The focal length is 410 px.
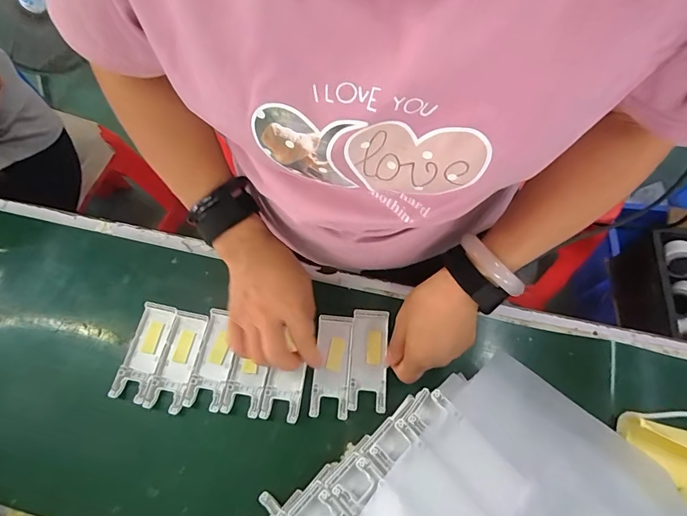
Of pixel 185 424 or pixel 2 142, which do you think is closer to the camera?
pixel 185 424

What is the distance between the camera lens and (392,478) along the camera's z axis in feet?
1.09

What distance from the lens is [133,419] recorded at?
1.438 feet

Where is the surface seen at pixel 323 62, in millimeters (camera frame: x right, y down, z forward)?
(-10, -97, 203)

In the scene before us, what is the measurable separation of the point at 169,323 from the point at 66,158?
61.0 centimetres

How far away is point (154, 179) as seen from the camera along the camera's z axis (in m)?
1.06

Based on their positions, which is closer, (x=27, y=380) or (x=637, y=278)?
(x=27, y=380)

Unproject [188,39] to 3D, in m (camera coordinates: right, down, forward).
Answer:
(-0.082, -0.116, 0.215)

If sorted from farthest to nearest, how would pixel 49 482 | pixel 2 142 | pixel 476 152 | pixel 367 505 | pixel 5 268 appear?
pixel 2 142, pixel 5 268, pixel 49 482, pixel 367 505, pixel 476 152

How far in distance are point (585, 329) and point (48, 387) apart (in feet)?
1.97

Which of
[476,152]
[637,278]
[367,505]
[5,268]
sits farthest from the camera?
[637,278]

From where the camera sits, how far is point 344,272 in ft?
1.62

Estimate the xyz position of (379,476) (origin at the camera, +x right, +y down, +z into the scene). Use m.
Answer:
(0.029, 0.178, 0.339)

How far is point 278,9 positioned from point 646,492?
423 mm

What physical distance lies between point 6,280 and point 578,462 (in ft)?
2.10

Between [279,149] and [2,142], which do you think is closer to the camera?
[279,149]

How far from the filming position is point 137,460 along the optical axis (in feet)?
1.39

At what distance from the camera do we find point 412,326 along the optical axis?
0.39 m

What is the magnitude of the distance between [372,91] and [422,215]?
0.336ft

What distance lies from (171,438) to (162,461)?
0.02 meters

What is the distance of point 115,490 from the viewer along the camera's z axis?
0.42 meters

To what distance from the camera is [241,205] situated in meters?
0.39

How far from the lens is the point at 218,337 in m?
0.46
